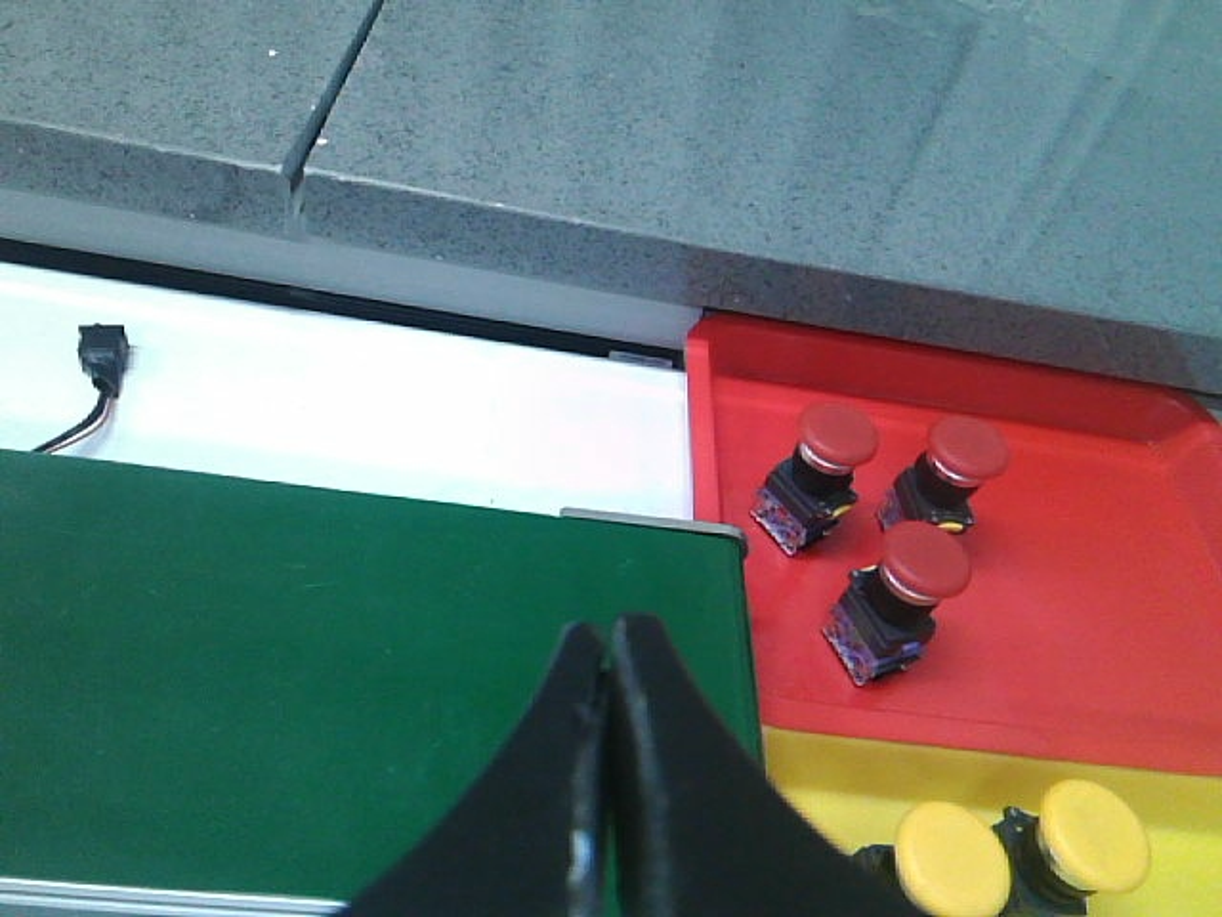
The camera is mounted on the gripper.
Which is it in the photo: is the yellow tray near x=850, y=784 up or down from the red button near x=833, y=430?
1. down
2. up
1

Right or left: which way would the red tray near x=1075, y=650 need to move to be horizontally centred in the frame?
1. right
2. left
2

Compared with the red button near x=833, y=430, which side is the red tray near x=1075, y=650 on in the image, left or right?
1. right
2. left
1

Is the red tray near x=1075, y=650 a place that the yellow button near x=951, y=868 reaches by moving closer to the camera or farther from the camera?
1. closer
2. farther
2

